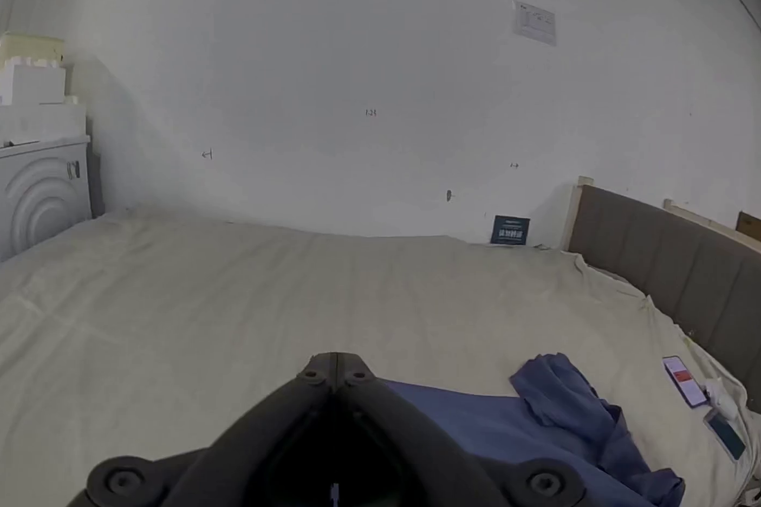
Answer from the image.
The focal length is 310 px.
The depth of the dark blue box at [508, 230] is 46.4 inches.
